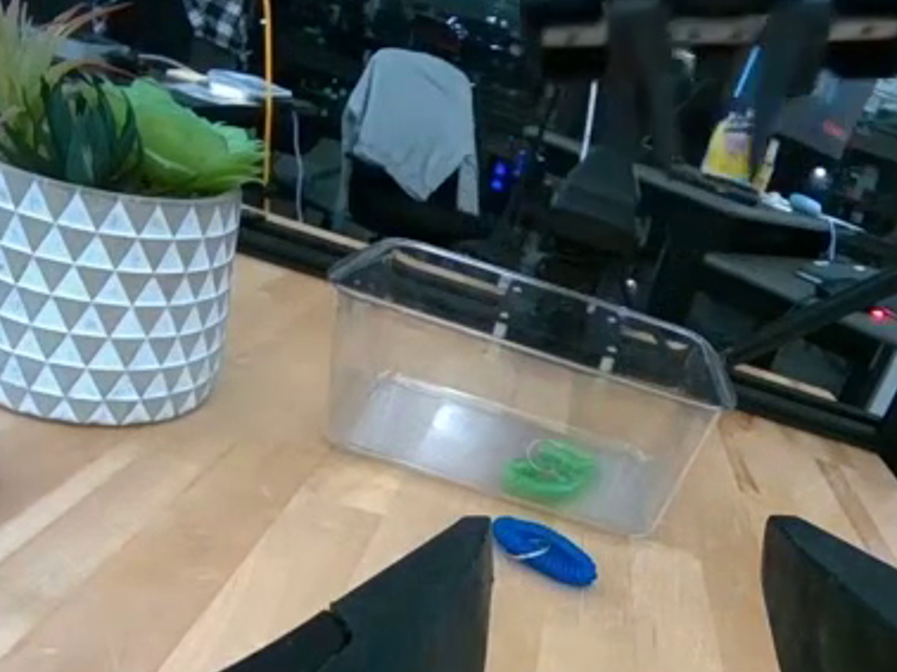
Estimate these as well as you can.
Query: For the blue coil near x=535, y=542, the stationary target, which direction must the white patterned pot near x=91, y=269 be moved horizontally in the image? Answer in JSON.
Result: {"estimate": "right"}
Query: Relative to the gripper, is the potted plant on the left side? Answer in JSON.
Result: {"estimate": true}
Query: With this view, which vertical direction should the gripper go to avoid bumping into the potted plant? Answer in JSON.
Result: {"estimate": "down"}
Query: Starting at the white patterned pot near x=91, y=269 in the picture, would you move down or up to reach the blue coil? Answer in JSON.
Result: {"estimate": "down"}
